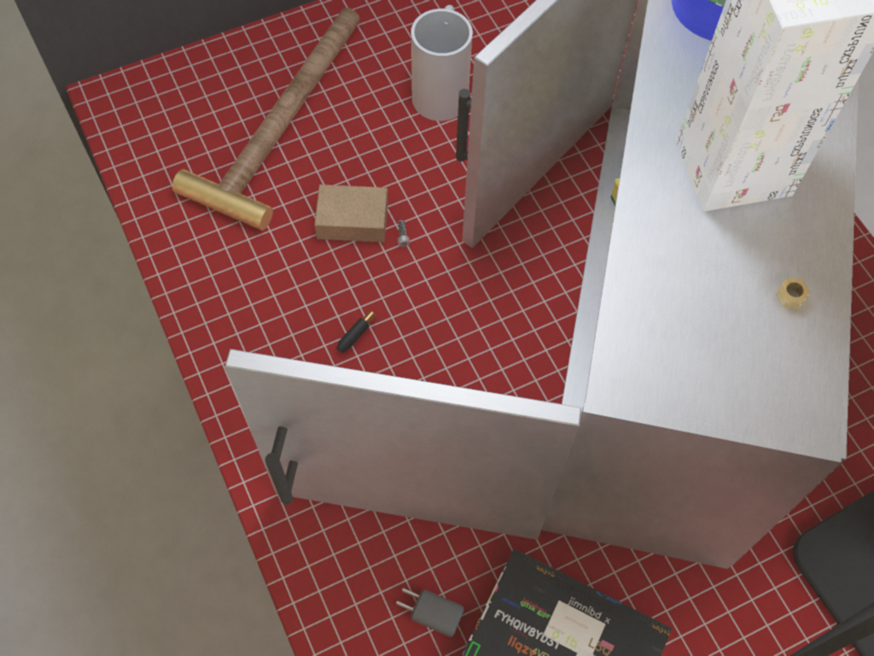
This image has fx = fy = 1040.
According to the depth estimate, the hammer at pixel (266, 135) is 1161 mm from the camera.
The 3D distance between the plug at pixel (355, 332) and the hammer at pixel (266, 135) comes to 262 mm.
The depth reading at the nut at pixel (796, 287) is 767 mm.
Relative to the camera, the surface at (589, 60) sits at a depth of 1055 mm.
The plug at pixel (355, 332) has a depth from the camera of 1064 mm.
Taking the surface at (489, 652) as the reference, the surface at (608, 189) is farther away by 238 mm.
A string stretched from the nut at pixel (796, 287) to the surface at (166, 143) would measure 729 mm.
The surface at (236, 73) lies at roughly 1231 mm from the camera.
